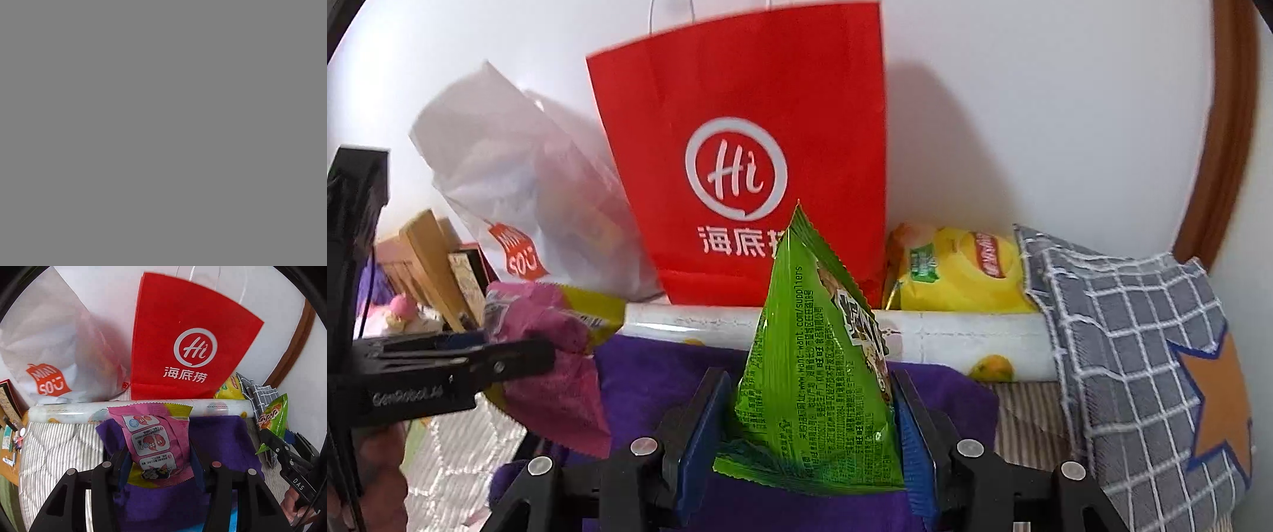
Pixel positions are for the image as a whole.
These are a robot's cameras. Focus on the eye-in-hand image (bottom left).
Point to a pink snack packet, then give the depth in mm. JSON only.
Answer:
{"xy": [155, 440], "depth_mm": 94}

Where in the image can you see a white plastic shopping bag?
[54, 358]

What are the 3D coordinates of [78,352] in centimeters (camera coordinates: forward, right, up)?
(14.4, -12.4, 8.3)

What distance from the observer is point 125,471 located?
0.255 feet

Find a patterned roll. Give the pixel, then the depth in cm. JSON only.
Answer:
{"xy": [217, 407], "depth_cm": 28.5}

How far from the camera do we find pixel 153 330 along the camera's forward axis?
0.562 feet

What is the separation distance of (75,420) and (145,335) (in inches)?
8.09

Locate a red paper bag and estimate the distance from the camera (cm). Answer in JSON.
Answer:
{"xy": [184, 344], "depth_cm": 19.6}

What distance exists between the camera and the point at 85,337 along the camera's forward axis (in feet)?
0.478

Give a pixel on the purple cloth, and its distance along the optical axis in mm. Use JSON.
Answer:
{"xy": [220, 438], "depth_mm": 276}

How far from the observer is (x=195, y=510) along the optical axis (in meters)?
0.170

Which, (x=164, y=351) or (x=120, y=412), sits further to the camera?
(x=164, y=351)

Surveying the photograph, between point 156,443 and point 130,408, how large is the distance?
3.9 cm

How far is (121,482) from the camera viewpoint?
0.218 feet

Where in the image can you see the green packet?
(274, 417)

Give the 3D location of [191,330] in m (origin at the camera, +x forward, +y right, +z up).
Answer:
(0.174, 0.049, 0.128)

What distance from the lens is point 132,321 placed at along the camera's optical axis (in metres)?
0.237

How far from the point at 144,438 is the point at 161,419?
0.075 ft

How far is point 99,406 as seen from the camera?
0.721 feet

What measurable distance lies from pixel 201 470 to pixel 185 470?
3.5 cm

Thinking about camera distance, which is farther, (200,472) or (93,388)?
(93,388)

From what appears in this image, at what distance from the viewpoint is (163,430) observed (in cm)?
9.8

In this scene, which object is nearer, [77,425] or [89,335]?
[89,335]
